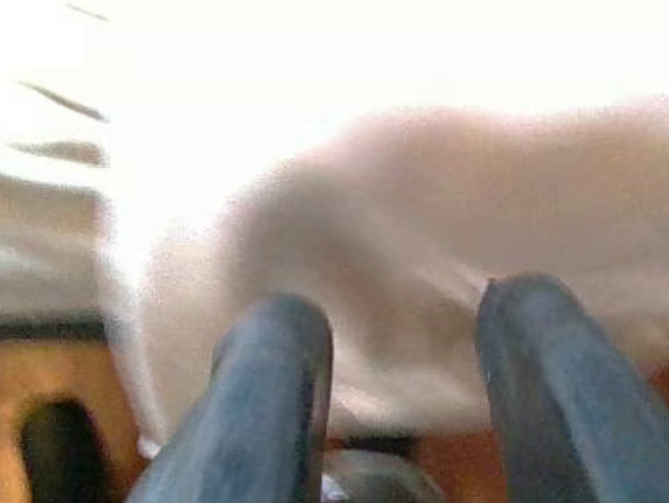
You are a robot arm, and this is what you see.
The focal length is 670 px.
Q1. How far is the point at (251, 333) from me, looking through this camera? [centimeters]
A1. I'd estimate 7.7 cm.

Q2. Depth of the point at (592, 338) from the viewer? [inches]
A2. It's roughly 2.8 in from the lens.

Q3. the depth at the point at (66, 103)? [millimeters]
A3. It's 231 mm away.

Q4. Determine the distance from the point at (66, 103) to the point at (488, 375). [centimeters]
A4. I get 18.9 cm.

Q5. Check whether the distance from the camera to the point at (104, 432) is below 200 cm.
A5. Yes.

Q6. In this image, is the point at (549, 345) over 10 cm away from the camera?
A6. No.

